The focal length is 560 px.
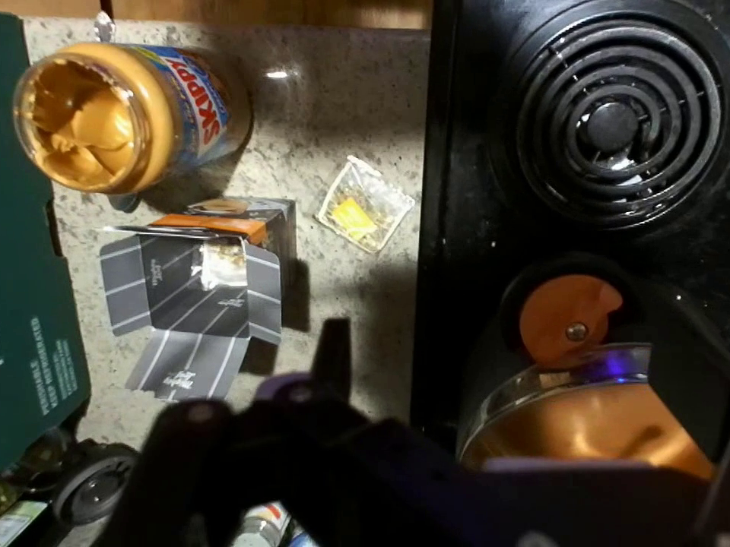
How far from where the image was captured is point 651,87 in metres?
0.403

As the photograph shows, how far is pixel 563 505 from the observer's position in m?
0.085

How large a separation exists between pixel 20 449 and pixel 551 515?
622mm

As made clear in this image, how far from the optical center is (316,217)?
539 mm

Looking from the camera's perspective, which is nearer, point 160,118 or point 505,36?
point 160,118

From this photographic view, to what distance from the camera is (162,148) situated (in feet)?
1.266

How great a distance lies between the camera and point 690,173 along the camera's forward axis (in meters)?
0.415

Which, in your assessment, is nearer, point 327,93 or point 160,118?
point 160,118

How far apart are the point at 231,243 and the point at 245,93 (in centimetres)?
13.5

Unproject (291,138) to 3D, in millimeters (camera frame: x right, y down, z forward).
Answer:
(-67, -125, 521)

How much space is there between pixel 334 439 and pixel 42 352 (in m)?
0.586

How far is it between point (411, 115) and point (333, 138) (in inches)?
2.93

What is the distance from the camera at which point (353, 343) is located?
58.0cm

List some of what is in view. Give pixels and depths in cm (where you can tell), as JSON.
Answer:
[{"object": "peanut butter jar", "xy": [132, 115], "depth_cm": 36.0}, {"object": "lid", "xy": [591, 413]}, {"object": "open grey box", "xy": [199, 289], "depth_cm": 53.2}]

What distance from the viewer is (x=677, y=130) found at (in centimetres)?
40.6

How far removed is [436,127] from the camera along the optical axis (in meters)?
0.444

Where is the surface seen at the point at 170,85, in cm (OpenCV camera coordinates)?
(-13.2, -12.9, 38.9)

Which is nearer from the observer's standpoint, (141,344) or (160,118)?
(160,118)
